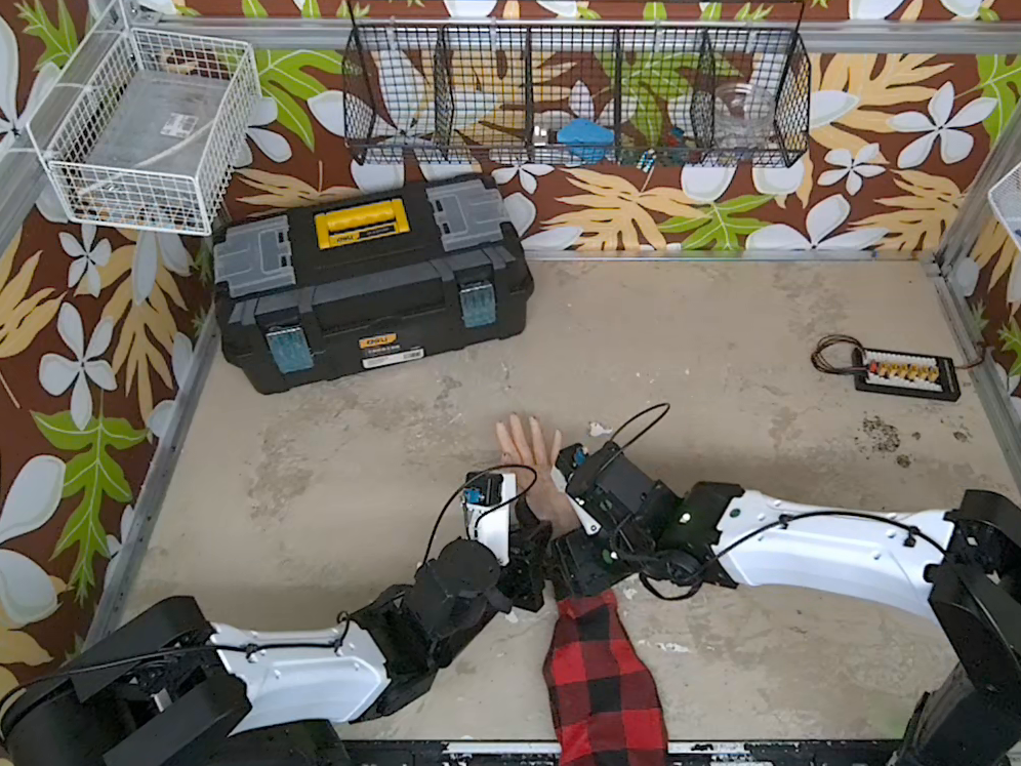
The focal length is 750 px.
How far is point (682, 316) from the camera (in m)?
1.17
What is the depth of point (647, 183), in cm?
116.6
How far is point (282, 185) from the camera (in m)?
1.16
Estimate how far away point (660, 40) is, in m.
0.94
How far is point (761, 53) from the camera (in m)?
0.96
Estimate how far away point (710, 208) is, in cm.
120.3
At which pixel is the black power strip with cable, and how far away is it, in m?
(907, 374), 1.070 m
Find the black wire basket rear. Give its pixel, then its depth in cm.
(497, 82), 99.5 cm
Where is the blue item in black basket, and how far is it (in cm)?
(588, 142), 95.8 cm
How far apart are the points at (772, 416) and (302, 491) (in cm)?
63.8
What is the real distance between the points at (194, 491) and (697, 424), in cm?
67.6
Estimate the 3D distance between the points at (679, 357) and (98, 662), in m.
0.82
